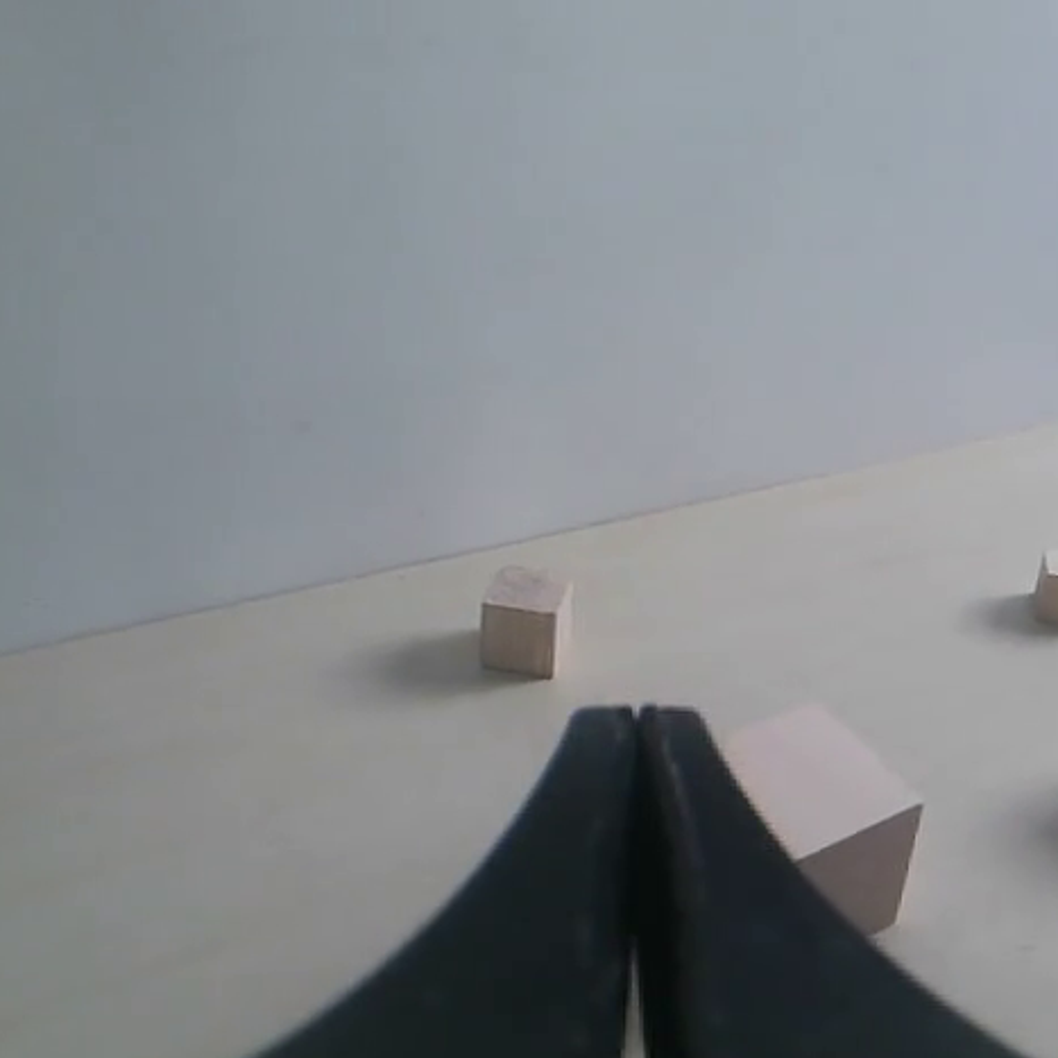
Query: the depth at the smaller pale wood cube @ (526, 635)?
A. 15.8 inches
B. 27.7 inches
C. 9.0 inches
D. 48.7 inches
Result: B
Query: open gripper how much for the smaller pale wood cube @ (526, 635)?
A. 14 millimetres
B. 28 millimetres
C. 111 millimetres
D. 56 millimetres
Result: D
